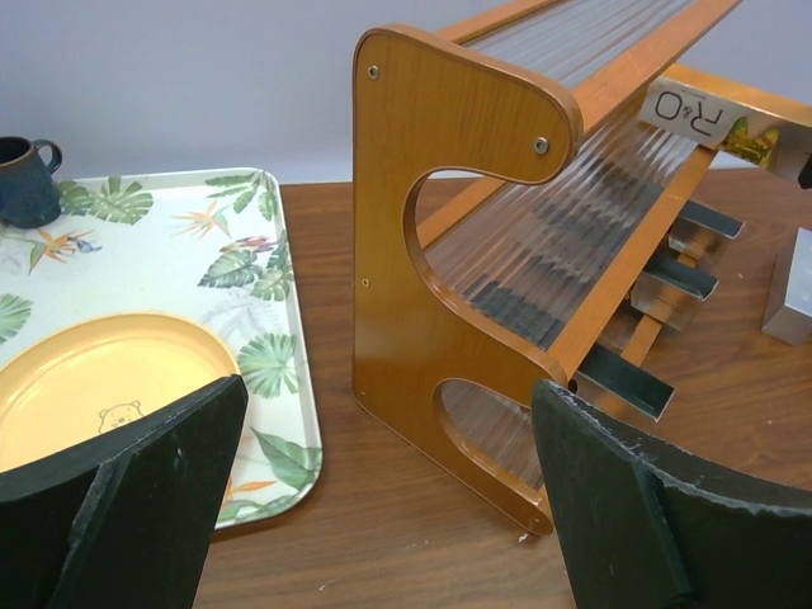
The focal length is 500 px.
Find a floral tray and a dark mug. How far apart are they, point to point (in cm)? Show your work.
Floral tray: pixel (190, 244), depth ~ 54.5 cm
Dark mug: pixel (29, 190), depth ~ 51.4 cm
Offset in the image plane ~ 16.5 cm
Depth offset = 54.5 - 51.4 = 3.1 cm
Total distance = sqrt(offset in the image plane**2 + depth offset**2) = sqrt(16.5**2 + 3.1**2) = 16.8 cm
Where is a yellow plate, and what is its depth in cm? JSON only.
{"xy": [108, 371], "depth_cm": 41.9}
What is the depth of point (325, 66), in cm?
58.1
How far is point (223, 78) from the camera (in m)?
0.57
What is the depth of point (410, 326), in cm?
31.5
